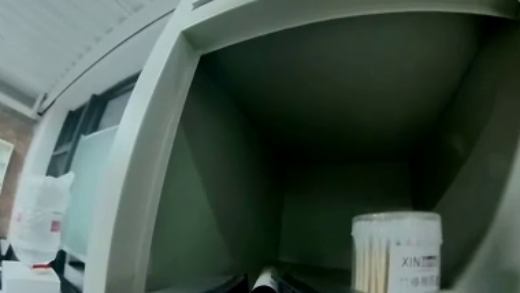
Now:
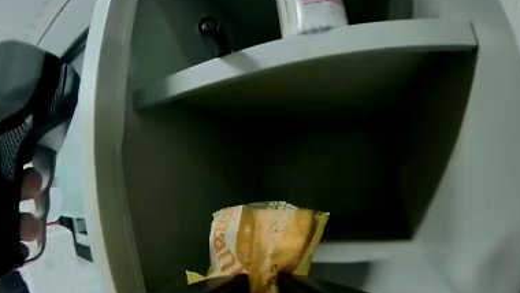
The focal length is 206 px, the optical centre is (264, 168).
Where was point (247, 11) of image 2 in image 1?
[289, 140]
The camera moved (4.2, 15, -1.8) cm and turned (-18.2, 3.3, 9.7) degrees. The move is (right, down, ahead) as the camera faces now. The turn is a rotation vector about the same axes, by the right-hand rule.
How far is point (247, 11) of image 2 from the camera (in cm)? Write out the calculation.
Same point in image 1: (289, 140)
Lens distortion: too large to triangulate
Estimated depth ~ 36.5 cm
